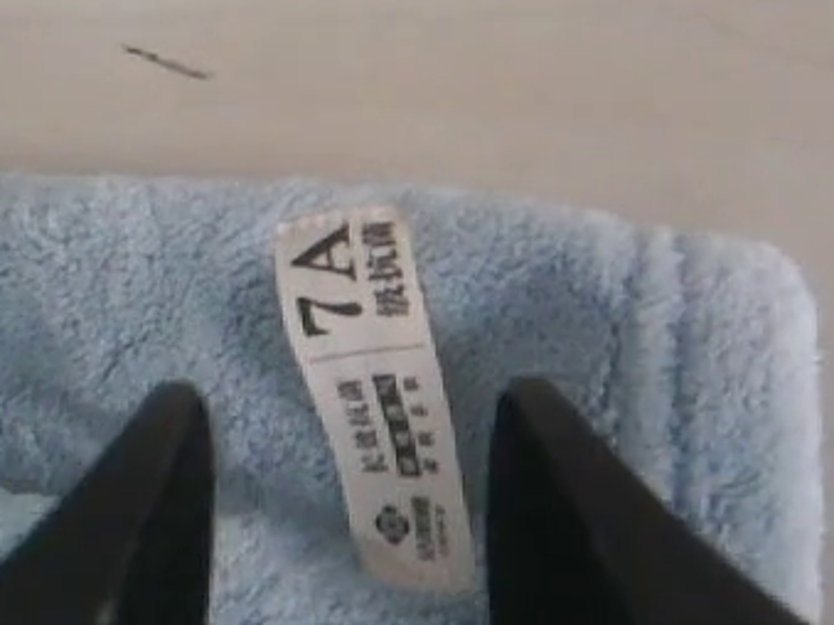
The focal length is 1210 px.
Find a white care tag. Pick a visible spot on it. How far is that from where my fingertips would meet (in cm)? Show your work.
Where the fingertips would meet: pixel (347, 470), depth ≈ 12.0 cm
White care tag: pixel (353, 311), depth ≈ 17.4 cm
Forward = object depth - fingertip depth = 17.4 - 12.0 = 5.4 cm
Right of the fingertips ≈ 0.1 cm
Down from the fingertips ≈ -0.8 cm
Straight-line distance = sqrt(forward^2 + right^2 + down^2) = sqrt(5.4^2 + 0.1^2 + (-0.8)^2) = 5.5 cm
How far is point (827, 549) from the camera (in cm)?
17.3
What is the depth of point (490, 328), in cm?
17.1
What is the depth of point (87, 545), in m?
0.085
